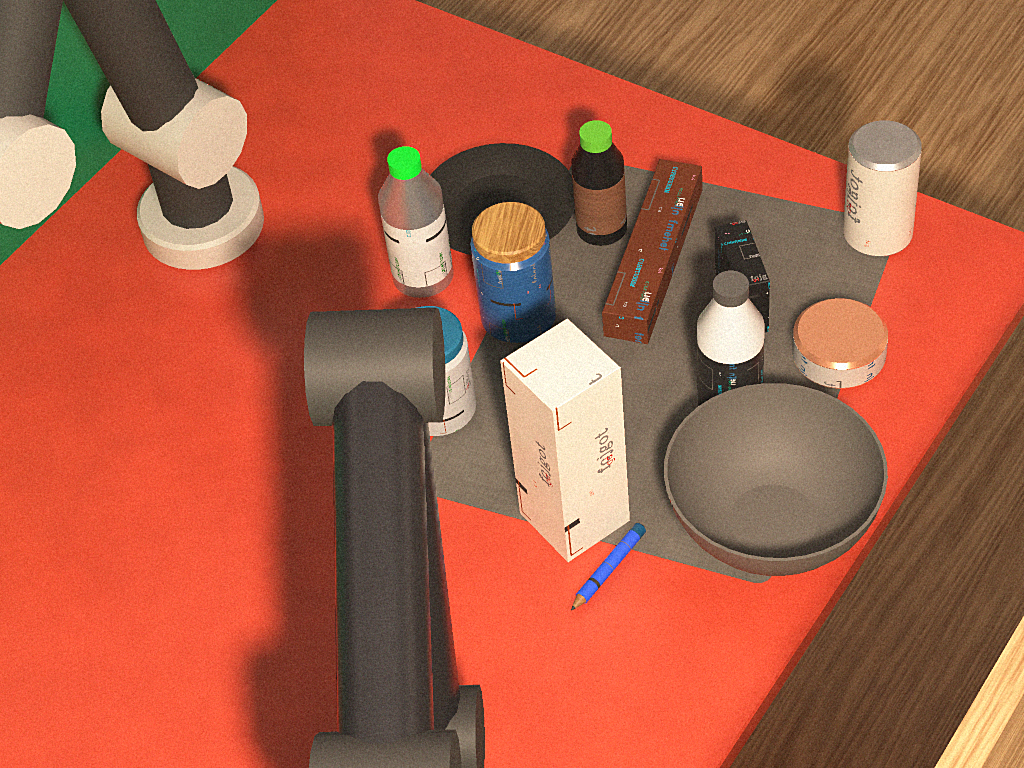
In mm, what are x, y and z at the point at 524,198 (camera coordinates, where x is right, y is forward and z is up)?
(12, 2049, 184)

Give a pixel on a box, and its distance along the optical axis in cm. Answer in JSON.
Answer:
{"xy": [567, 438], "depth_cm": 165.0}

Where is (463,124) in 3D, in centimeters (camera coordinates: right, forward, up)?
(-5.0, 213.0, 26.7)

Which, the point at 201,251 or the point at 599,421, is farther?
the point at 201,251

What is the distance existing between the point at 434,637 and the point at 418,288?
62.0cm

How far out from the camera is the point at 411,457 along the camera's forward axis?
1.261 m

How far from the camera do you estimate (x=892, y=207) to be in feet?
6.272

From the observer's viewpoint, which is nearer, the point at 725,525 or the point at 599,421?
the point at 599,421

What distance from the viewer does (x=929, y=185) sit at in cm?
293.4

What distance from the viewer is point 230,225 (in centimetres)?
201.5

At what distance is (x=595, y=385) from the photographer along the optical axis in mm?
1628

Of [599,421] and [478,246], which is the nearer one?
[599,421]

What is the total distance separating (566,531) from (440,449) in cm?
17.8

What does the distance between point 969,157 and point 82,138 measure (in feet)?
4.593

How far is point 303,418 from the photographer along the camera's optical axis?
1899mm

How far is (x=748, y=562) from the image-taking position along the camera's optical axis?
1678 mm

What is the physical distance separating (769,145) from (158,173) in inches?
23.85

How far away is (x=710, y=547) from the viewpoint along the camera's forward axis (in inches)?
66.51
